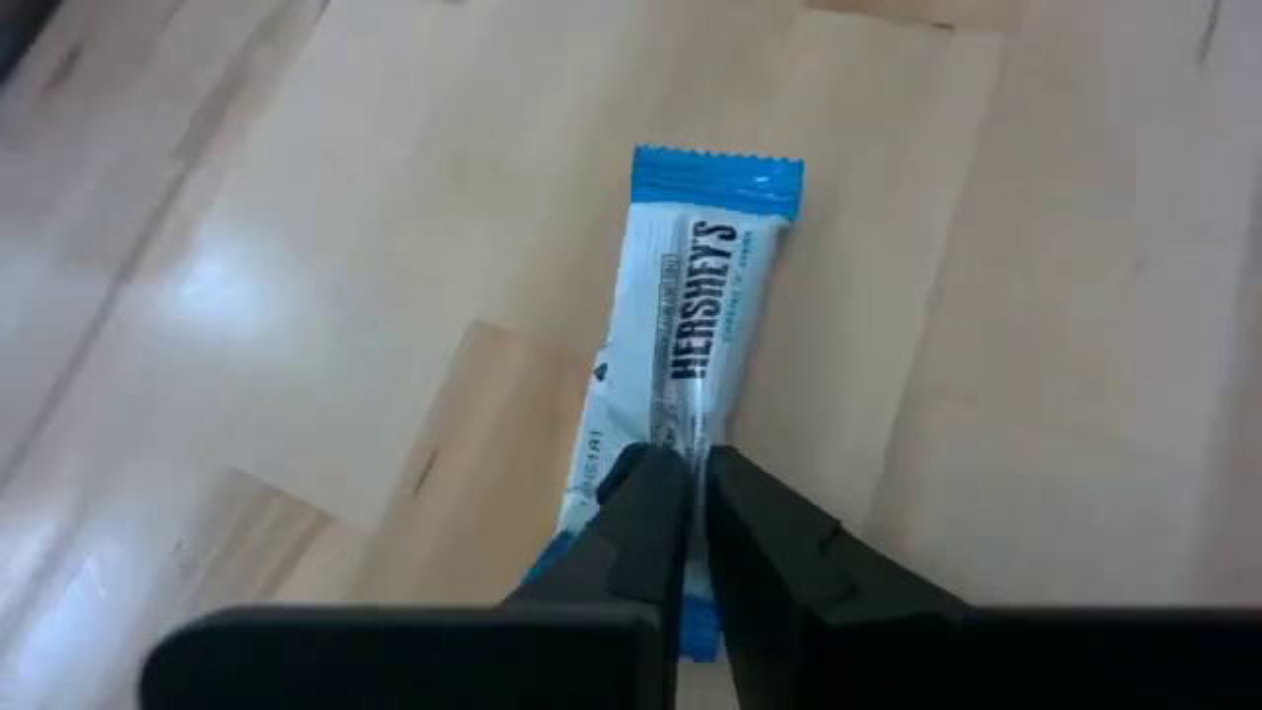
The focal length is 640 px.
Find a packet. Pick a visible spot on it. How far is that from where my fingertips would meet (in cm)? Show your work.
Where the fingertips would meet: at (695, 472), depth ~ 11.0 cm
Packet: at (716, 200), depth ~ 11.8 cm
Ahead = object depth - fingertip depth = 11.8 - 11.0 = 0.8 cm
Right of the fingertips ~ 0.5 cm
Down from the fingertips ~ -4.9 cm
Straight-line distance = sqrt(ahead**2 + right**2 + down**2) = sqrt(0.8**2 + 0.5**2 + (-4.9)**2) = 5.0 cm
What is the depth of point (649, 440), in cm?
10.9
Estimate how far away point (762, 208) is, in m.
0.117
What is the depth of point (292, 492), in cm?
13.3
